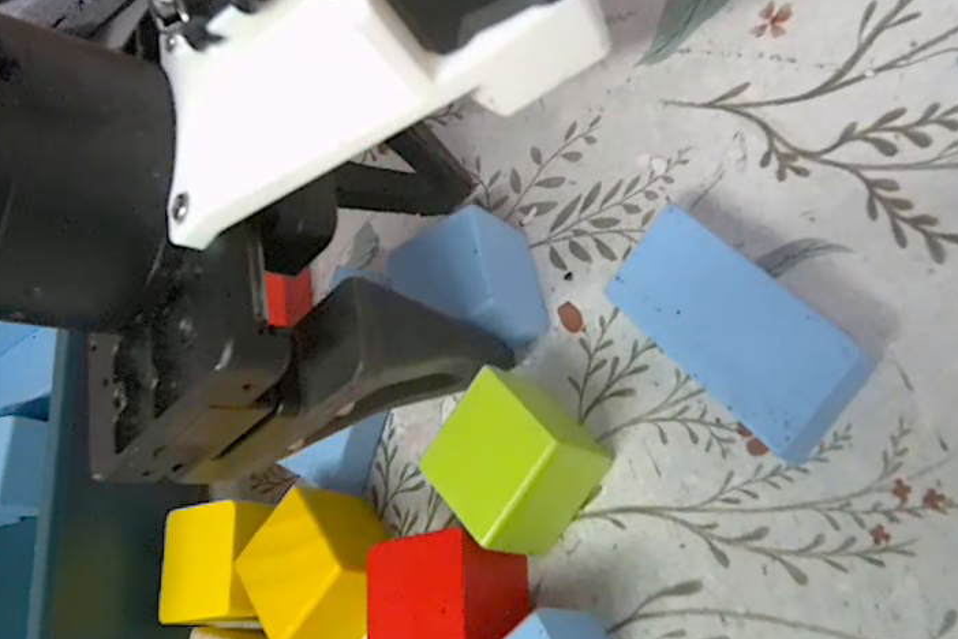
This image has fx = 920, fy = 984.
If a detector's box for the red cube near (x=446, y=591) landed squarely on the blue block near (x=710, y=307), is the box displaced to the left or right of where it belongs?
right
If a reach ended at the red cube near (x=446, y=591) instead of the blue block near (x=710, y=307), which way must the arm go to fix it, right or left?
right
Viewed upside down, would the blue block near (x=710, y=307) look higher in the photo than the red cube near (x=446, y=591)?
no
